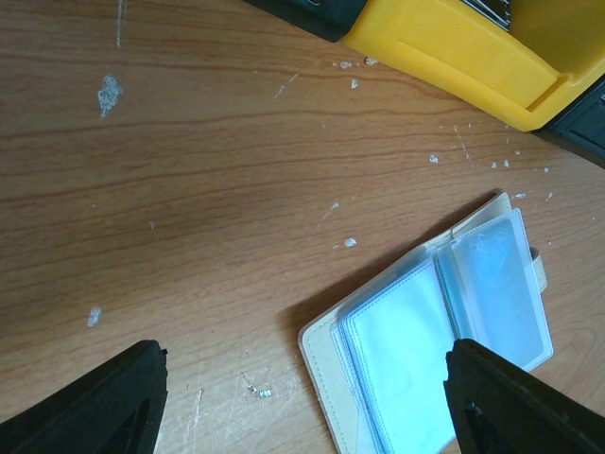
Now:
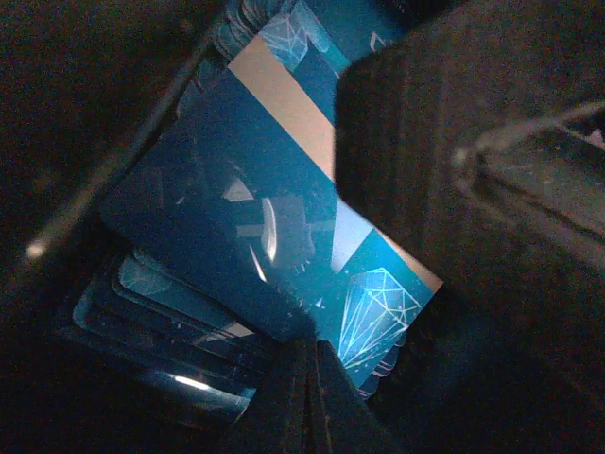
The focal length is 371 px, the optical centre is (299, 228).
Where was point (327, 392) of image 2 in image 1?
on the gripper
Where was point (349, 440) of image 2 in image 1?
on the gripper
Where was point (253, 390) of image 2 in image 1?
on the gripper
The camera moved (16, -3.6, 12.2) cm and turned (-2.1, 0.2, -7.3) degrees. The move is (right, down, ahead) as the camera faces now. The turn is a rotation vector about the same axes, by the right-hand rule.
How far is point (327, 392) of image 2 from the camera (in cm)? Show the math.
Match in image 1: it moves with the camera, so can't triangulate
Depth ≈ 6.7 cm
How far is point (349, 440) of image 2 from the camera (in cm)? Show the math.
Match in image 1: it moves with the camera, so can't triangulate
Depth ≈ 5.3 cm
